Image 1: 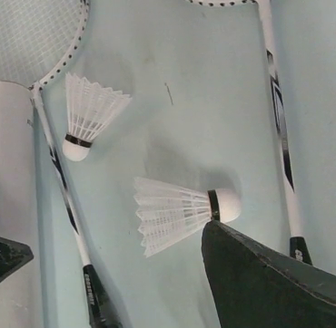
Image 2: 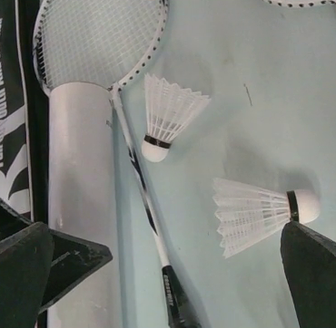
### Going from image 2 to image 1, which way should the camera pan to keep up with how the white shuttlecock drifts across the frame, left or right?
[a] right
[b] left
[b]

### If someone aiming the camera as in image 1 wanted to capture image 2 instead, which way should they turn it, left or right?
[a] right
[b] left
[b]

